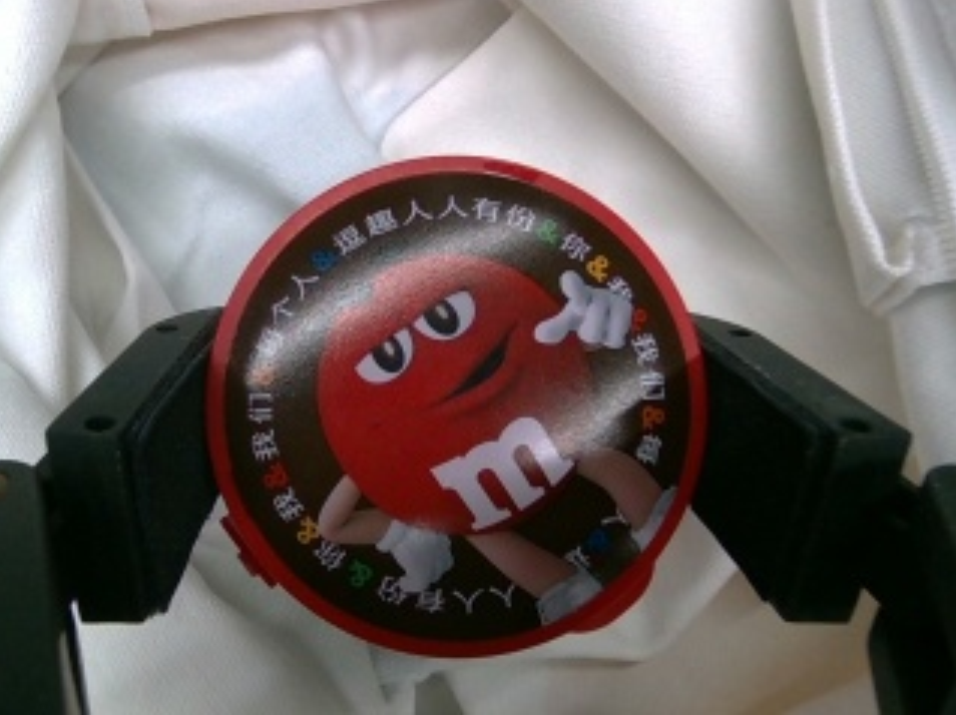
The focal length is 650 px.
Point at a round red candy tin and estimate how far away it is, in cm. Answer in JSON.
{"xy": [458, 371], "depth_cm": 7.4}
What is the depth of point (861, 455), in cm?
6.7
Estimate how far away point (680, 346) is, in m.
0.076
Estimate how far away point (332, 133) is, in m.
0.176
